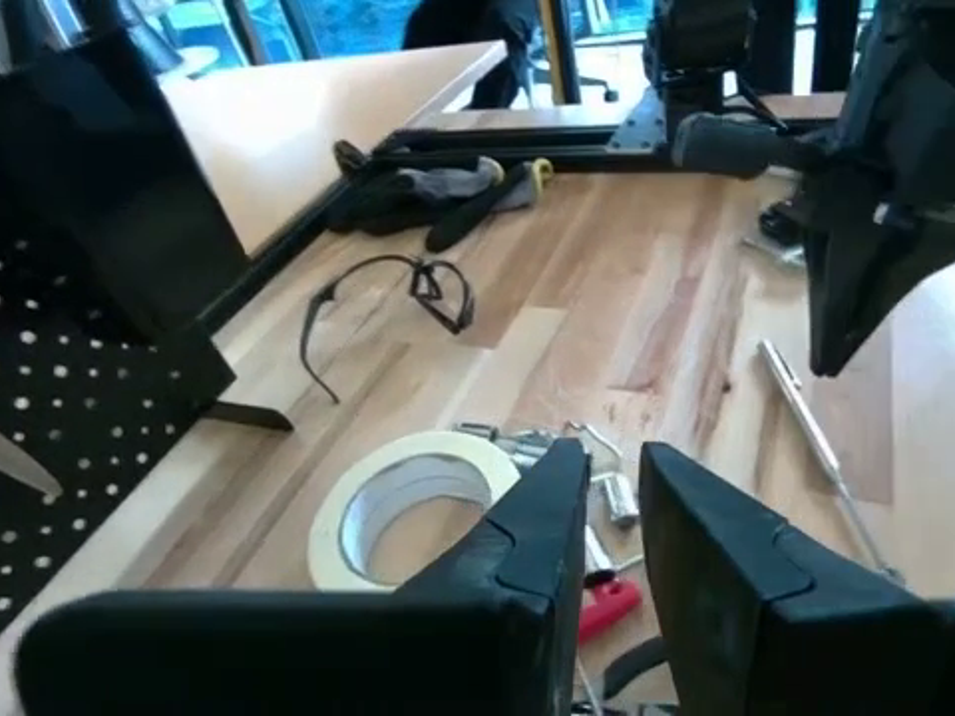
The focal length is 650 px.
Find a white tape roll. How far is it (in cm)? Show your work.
Position in the image: (444, 464)
Endpoints: (313, 578), (478, 438)
Size in pixels = √((478 - 313)² + (578 - 438)²) = 216 px
True size ≈ 11.4 cm
Distance = focal length × true size / size in pixels = 650 × 11.4 / 216 = 34.3 cm
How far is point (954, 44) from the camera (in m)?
0.23
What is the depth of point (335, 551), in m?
0.34
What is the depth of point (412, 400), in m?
0.47
